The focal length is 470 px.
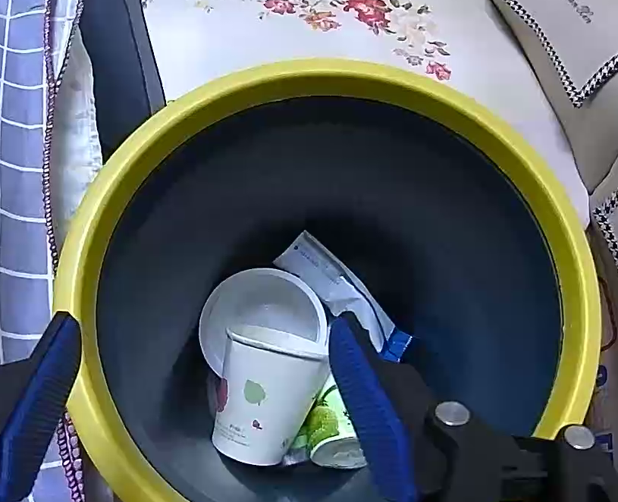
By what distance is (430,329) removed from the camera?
31.6cm

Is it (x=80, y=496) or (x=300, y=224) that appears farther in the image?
(x=300, y=224)

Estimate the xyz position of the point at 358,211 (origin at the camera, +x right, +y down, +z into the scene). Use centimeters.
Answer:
(3.2, -2.5, 30.0)

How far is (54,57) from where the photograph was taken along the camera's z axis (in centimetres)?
21.5

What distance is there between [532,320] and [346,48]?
832mm

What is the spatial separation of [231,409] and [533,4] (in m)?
0.984

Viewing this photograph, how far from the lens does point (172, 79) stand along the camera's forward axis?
830 mm

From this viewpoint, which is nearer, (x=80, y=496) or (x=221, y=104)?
(x=80, y=496)

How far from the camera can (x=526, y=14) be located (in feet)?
2.793

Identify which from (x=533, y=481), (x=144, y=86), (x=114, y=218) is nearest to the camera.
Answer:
(x=533, y=481)

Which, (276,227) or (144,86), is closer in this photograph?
(276,227)

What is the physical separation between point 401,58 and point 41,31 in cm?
83.5

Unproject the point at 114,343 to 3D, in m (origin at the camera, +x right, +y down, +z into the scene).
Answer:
(-0.083, 0.042, 0.188)

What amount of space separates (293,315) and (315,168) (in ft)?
0.385

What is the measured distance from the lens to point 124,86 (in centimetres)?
42.8

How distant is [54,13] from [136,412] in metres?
0.229

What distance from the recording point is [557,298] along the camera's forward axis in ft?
0.640

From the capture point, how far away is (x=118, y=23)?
38.5 centimetres

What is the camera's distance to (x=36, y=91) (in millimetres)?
203

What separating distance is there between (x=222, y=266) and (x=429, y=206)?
145 mm

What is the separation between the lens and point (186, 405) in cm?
28.4

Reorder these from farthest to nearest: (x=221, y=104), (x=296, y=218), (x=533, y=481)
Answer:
1. (x=296, y=218)
2. (x=221, y=104)
3. (x=533, y=481)

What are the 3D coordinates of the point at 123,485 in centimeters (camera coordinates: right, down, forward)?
(-5.7, 8.1, 13.5)
